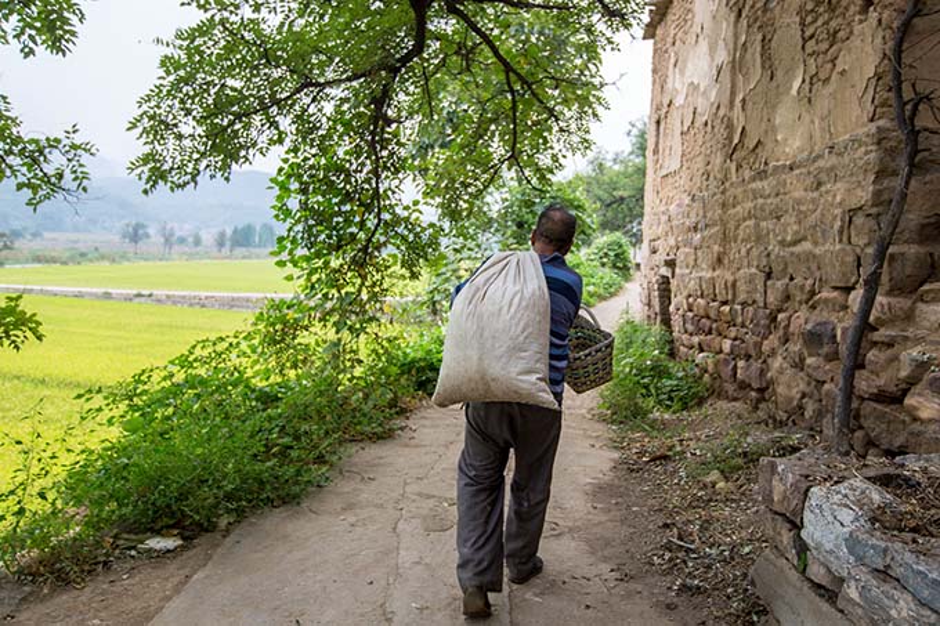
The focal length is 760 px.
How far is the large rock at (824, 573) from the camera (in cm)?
235.0
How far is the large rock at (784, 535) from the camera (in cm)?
262.7
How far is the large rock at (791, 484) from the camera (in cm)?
265.2
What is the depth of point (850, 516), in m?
2.295
